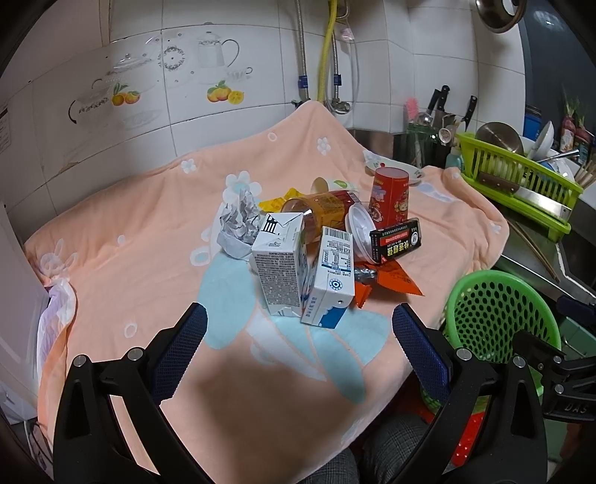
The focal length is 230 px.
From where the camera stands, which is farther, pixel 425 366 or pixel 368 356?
pixel 368 356

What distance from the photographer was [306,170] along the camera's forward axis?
0.583 m

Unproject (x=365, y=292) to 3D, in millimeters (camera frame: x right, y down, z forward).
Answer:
(72, 57, 240)

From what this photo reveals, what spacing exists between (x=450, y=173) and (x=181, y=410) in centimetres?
75.6

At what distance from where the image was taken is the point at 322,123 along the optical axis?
0.575 metres

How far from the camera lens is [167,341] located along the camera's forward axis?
0.073 meters

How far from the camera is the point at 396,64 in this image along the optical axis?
0.575 metres

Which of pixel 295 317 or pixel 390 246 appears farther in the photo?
pixel 390 246

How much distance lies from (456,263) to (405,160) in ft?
1.764

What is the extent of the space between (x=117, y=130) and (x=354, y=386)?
1.927ft

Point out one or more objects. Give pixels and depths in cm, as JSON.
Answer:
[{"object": "peach flowered blanket", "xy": [142, 238], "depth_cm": 40.9}]

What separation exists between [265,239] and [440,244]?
31.3cm

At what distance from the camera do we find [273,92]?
53.3 centimetres

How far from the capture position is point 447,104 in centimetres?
64.0

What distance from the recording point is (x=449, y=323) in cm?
26.4

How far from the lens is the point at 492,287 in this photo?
1.087ft

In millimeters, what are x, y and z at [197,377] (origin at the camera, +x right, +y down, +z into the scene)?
(-108, 144, 194)

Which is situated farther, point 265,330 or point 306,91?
point 306,91
